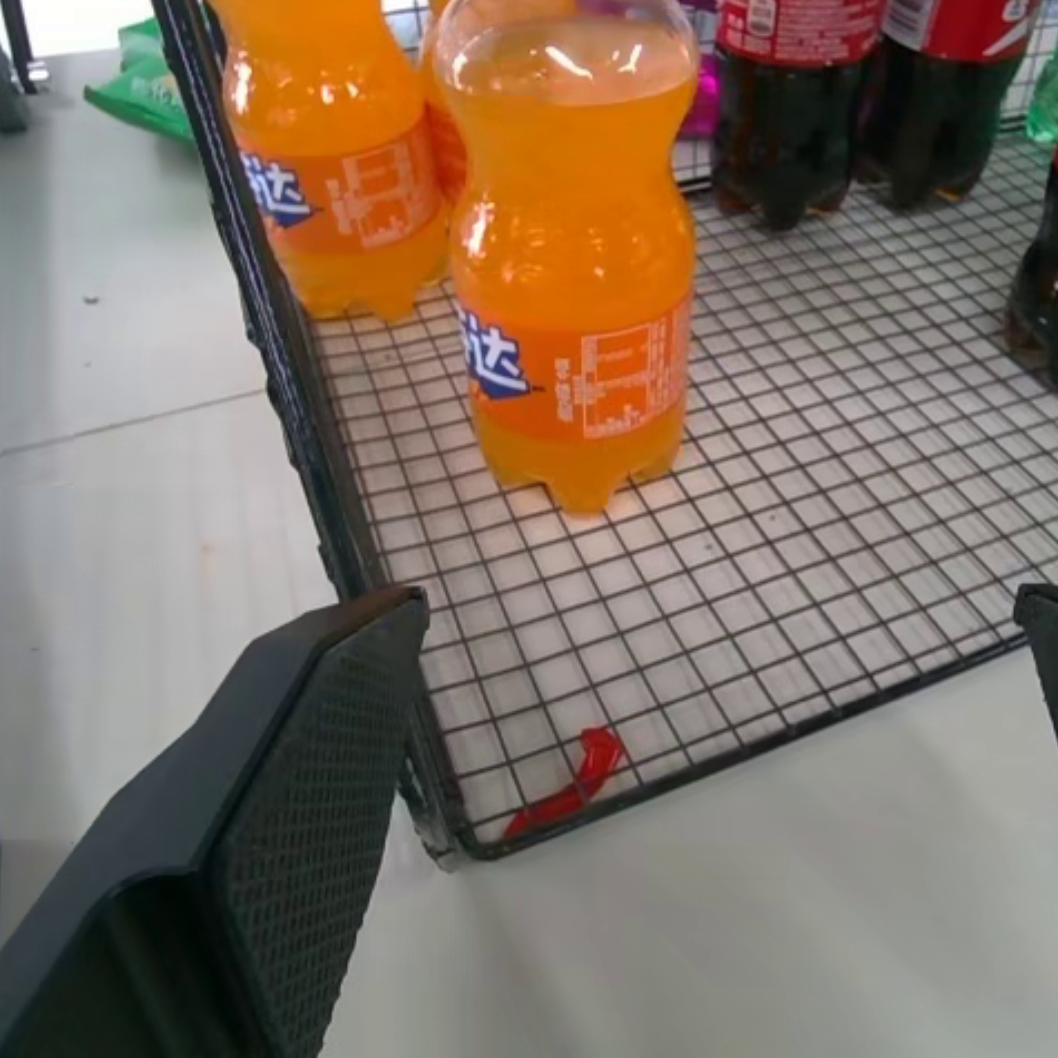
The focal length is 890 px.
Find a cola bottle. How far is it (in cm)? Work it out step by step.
Position in the image: (794, 45)
Opposite edges: (721, 106), (857, 109)
Apparent span = sqrt((857 - 721)^2 + (109 - 106)^2) = 136 px
Real span ≈ 5.1 cm
Depth = focal length * real span / apparent span = 890 * 5.1 / 136 = 33.4 cm
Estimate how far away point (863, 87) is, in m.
0.333
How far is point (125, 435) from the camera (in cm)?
27.8
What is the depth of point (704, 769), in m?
0.199
